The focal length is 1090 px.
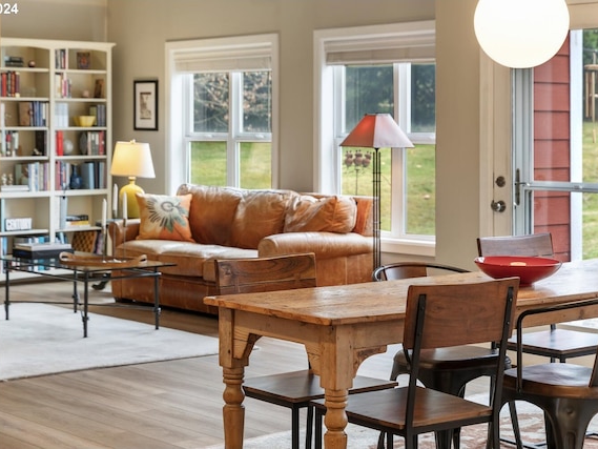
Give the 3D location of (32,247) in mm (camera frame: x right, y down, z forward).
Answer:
(-1931, 167, 7874)

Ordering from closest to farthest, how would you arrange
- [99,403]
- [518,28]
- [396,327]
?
[396,327] < [518,28] < [99,403]

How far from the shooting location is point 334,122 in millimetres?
8459

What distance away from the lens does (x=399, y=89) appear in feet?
26.1

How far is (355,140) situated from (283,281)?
3039 mm

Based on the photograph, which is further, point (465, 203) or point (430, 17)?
point (430, 17)

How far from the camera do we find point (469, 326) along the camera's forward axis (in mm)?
3122

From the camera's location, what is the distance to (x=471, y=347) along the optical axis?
406 cm

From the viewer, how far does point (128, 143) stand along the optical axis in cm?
924

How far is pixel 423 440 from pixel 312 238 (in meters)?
3.06

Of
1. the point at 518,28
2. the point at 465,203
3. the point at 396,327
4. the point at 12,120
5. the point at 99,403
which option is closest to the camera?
the point at 396,327

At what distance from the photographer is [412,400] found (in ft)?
10.0

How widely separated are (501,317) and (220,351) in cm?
95

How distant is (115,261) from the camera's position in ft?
24.2

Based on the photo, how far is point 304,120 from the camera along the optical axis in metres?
8.57

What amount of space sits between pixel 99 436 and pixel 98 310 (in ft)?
11.8

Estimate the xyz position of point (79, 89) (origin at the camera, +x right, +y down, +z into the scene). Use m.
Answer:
(-2.06, -1.26, 10.23)

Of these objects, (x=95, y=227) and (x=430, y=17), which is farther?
(x=95, y=227)

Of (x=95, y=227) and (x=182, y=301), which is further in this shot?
(x=95, y=227)

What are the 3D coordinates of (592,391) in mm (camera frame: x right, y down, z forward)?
(912, 520, 3372)

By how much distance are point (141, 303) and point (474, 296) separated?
220 inches

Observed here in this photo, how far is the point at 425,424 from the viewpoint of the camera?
10.1ft

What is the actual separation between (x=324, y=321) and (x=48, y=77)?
7.30 m
